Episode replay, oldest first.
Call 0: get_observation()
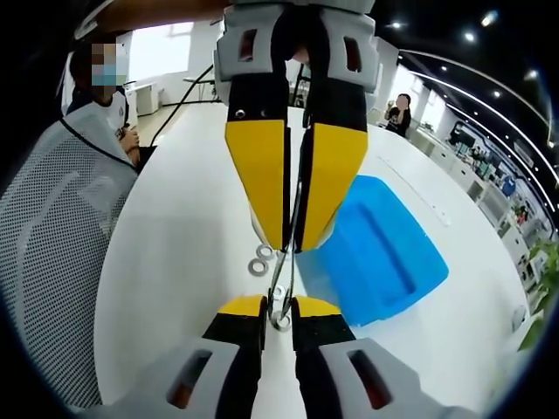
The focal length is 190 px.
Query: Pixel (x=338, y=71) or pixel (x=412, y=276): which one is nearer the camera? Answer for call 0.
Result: Pixel (x=338, y=71).
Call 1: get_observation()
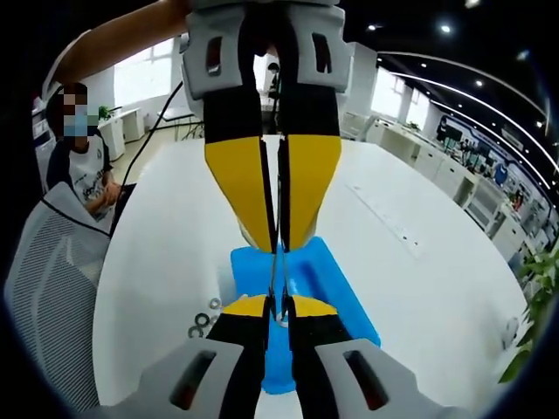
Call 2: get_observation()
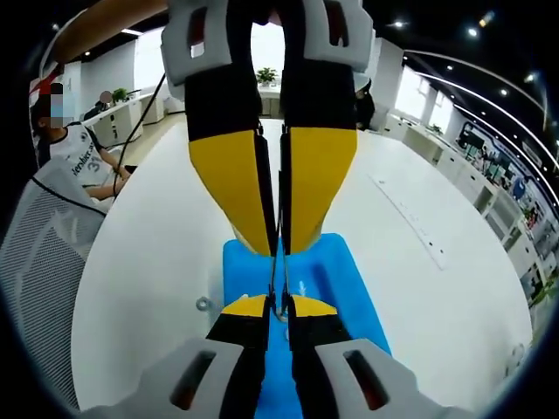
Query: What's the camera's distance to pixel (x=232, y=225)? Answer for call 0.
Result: 7.8 inches.
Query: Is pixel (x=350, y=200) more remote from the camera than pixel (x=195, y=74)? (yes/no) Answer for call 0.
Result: No.
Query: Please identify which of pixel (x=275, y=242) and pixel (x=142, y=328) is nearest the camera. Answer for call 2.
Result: Pixel (x=275, y=242).
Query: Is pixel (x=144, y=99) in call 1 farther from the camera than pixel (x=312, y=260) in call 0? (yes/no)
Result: Yes.
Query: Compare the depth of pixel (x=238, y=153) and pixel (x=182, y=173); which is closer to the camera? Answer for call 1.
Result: Pixel (x=238, y=153).
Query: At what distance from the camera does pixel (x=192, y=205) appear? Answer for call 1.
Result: 13.7 inches.
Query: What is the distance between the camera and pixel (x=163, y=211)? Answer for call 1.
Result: 12.7 inches.
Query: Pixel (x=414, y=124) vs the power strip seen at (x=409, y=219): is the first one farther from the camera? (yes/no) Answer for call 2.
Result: Yes.
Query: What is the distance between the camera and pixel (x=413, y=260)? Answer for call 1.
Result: 11.4 inches.
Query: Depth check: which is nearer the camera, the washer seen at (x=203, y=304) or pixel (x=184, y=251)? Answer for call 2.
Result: The washer seen at (x=203, y=304).
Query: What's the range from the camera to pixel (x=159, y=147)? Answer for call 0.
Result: 12.2 inches.
